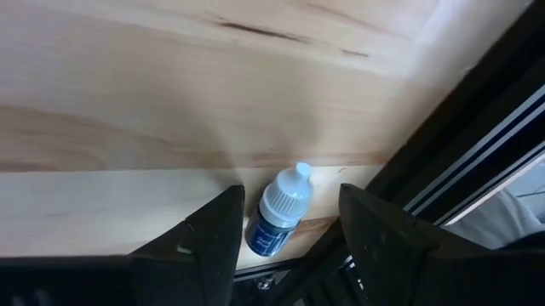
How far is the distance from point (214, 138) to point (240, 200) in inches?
0.92

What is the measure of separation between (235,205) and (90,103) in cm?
4.9

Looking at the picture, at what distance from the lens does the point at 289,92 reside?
85mm

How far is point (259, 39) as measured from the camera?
7.0 cm

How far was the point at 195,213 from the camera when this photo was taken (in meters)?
0.079

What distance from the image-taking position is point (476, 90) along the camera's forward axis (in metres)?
0.112

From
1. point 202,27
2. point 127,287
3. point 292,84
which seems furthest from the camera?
point 292,84

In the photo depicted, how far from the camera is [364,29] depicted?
0.078 meters

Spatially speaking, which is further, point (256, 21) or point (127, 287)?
point (256, 21)

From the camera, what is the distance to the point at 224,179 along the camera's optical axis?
0.338 feet

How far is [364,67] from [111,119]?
0.249 ft

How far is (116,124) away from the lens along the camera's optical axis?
72 millimetres

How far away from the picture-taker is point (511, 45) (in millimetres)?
102

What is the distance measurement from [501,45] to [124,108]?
131mm

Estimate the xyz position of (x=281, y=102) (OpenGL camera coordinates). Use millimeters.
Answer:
(3, 16, -87)

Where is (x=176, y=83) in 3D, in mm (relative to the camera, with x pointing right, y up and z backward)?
(-24, 17, -71)

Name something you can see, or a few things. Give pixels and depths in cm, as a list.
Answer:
- small blue food coloring bottle (276, 218): 10.7 cm

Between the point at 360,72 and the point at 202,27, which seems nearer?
the point at 202,27
